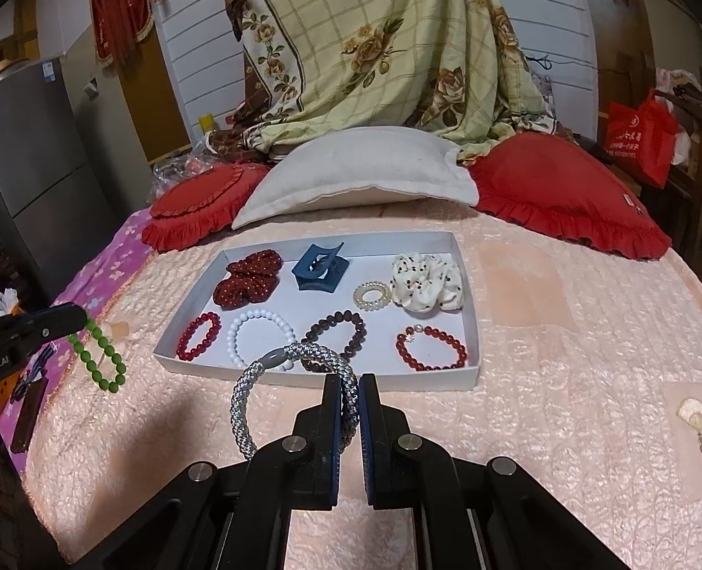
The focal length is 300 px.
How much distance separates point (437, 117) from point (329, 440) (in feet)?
3.345

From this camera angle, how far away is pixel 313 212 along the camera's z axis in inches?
21.58

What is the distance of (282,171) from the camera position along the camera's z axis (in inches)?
20.54

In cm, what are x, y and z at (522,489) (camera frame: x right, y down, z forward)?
(4.3, 4.9, 5.3)

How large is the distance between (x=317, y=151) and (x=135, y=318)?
42.6 centimetres

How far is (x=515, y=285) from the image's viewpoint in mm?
315

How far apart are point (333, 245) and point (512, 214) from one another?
0.925ft

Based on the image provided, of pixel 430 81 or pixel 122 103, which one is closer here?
pixel 430 81

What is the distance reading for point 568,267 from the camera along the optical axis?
0.323 m

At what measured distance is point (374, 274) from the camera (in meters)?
0.370

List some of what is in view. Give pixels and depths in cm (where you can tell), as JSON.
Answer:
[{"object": "white tray", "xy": [372, 338], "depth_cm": 29.4}, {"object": "green bead bracelet", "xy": [100, 356]}, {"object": "silver braided bracelet", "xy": [286, 390]}]

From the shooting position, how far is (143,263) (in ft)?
1.833

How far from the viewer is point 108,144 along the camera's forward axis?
121.3 centimetres

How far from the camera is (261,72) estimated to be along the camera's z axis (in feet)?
2.739

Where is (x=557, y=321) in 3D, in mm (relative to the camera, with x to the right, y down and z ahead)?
(218, 35, 264)

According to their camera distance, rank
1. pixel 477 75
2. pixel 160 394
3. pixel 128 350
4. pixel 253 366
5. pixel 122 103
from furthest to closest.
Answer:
pixel 122 103
pixel 477 75
pixel 128 350
pixel 160 394
pixel 253 366

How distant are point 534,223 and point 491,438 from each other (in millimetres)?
339

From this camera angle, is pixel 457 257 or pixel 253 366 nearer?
pixel 253 366
